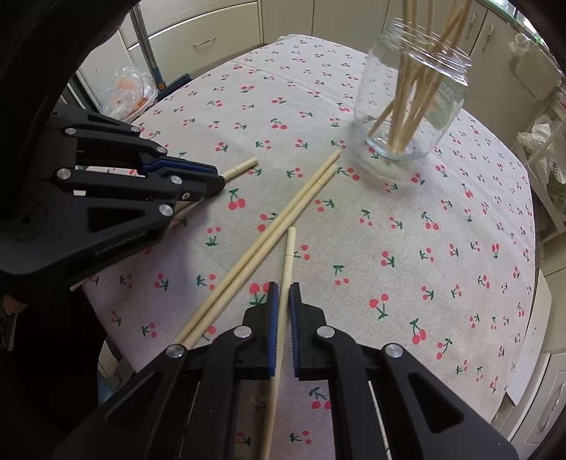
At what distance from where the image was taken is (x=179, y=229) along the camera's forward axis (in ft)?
0.47

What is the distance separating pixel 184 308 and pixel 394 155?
7.97 inches

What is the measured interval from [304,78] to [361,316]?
0.26 meters

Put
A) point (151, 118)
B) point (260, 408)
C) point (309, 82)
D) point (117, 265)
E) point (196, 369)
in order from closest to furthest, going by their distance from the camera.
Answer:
1. point (196, 369)
2. point (260, 408)
3. point (117, 265)
4. point (151, 118)
5. point (309, 82)

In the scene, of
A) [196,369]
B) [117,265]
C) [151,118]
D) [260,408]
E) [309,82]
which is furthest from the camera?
[309,82]

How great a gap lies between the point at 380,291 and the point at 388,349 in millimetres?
70

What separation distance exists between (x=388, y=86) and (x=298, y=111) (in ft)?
0.31

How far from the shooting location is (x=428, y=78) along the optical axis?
0.10 metres

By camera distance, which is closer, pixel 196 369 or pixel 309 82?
pixel 196 369

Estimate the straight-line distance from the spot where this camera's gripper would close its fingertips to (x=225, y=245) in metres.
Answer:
0.05

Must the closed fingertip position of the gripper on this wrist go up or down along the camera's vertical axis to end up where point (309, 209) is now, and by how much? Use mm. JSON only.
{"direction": "up", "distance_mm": 56}

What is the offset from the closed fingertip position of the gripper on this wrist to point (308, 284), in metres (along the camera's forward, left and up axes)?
(0.003, -0.014, 0.007)

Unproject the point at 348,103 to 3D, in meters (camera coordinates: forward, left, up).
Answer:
(0.201, -0.071, 0.148)

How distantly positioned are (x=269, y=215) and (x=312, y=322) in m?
0.08

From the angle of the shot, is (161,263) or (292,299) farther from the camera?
(161,263)

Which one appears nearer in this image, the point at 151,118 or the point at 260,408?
the point at 260,408

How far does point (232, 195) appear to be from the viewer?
0.506ft

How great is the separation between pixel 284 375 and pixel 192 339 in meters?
0.06

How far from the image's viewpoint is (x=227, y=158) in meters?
0.17

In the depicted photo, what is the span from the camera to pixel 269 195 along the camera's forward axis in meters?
0.15

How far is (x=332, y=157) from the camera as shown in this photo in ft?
0.54

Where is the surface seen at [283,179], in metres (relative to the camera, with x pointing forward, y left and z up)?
(0.159, 0.001, 0.043)

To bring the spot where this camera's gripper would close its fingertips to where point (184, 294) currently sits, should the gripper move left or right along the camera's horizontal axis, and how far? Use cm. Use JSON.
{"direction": "left", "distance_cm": 6.5}

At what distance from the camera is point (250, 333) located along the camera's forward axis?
7.8 cm

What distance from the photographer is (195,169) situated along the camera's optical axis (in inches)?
5.08

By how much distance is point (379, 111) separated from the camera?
0.497 feet

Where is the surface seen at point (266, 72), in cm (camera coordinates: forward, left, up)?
(22.2, 2.3, 21.3)
